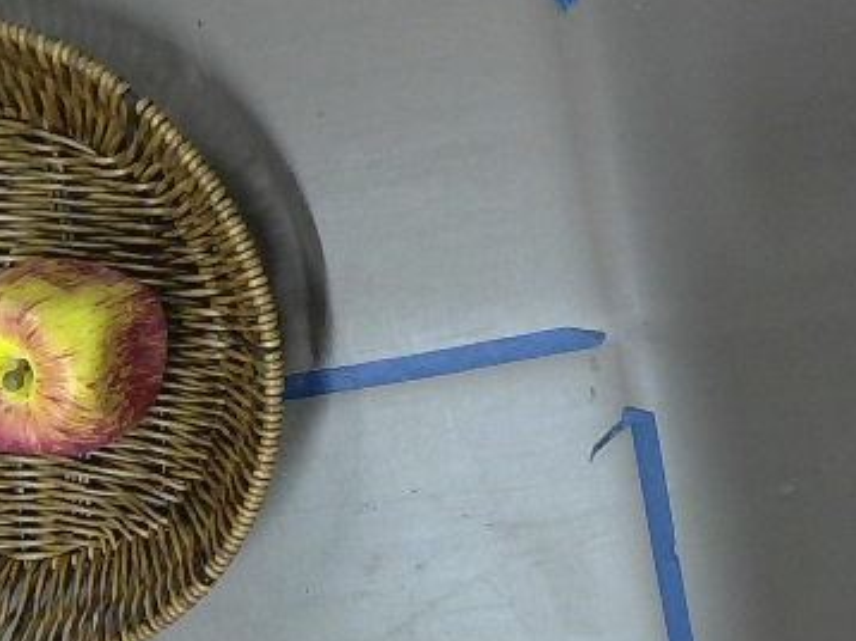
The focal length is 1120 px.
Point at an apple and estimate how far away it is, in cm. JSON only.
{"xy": [53, 345], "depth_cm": 36.5}
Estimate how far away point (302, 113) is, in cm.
41.6
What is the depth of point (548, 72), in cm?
40.5
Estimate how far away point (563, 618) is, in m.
0.452
